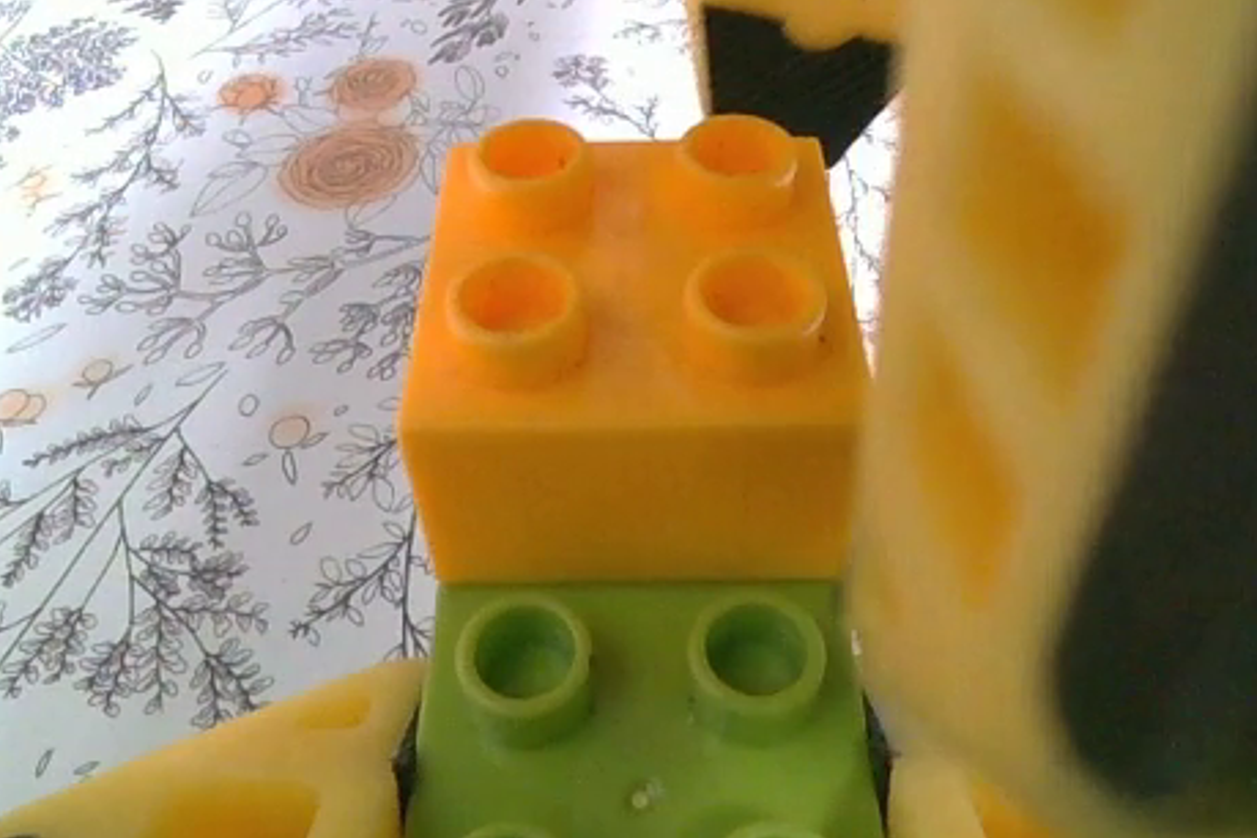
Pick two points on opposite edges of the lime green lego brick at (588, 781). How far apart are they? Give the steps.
Real span ≈ 3.0 cm
Edge pixels: (417, 781), (872, 781)
Apparent span = 872 - 417 = 455 px
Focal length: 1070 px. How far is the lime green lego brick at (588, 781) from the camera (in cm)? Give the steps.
Depth = focal length × real span / apparent span = 1070 × 3.0 / 455 = 7.1 cm
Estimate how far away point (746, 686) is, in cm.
7.7
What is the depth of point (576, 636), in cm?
7.3
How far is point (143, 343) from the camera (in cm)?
25.7
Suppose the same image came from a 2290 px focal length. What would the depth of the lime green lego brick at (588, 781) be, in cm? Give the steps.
Depth = focal length × real span / apparent span = 2290 × 3.0 / 455 = 15.1 cm
